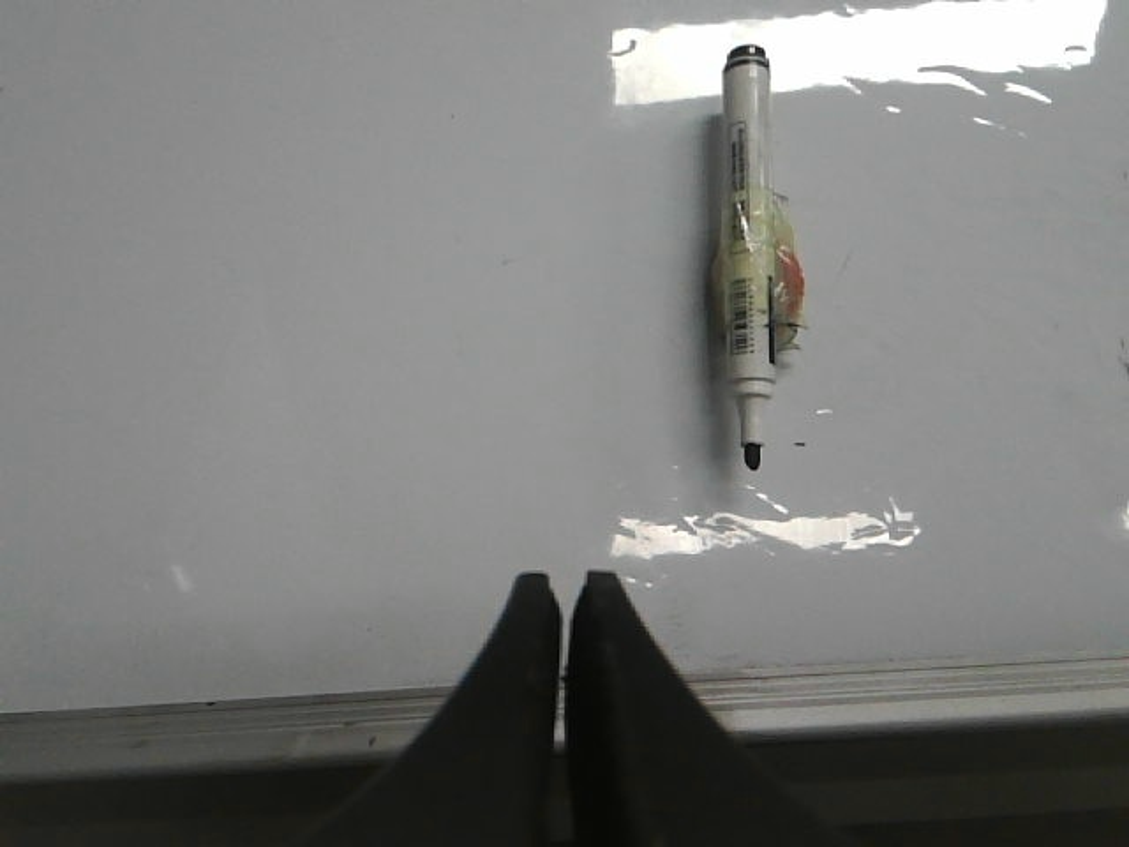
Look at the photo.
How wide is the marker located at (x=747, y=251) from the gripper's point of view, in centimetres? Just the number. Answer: 1.7
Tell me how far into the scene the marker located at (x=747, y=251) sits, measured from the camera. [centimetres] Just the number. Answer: 26.5
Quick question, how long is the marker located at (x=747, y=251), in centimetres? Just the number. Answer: 13.6
